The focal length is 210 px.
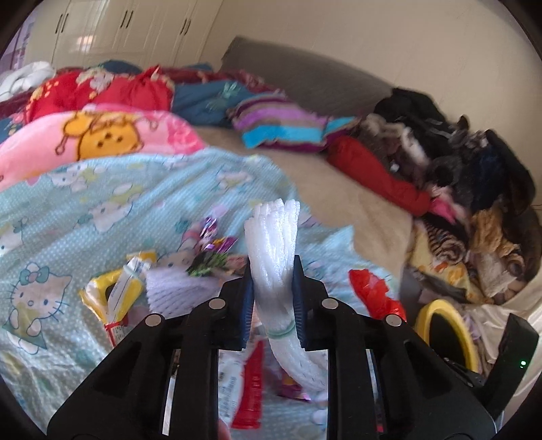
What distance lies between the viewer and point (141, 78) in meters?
0.563

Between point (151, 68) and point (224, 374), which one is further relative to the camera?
point (151, 68)

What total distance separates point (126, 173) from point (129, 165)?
0.026 m

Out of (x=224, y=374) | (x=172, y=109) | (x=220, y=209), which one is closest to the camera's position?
(x=224, y=374)

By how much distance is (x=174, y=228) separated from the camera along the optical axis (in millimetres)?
262

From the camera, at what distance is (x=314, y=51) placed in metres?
1.377

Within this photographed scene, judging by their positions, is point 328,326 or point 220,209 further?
point 220,209

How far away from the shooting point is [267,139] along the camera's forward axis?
0.608 m

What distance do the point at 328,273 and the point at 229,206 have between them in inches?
7.49

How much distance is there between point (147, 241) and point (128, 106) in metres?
0.470

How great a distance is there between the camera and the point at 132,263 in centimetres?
17.6

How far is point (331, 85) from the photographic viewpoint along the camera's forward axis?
1.266 meters

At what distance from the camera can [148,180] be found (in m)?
0.315

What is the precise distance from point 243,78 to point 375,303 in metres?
1.330

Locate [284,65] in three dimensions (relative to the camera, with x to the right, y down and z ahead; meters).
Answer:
(0.112, -1.245, 1.397)

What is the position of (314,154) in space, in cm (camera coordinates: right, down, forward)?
(18.0, -25.4, 83.0)

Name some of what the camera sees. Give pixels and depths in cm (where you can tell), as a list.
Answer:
- yellow wrapper (112, 298): 14.3 cm
- purple foil wrapper (213, 247)
- white foam net sleeve (274, 257)

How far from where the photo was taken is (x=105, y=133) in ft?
0.965
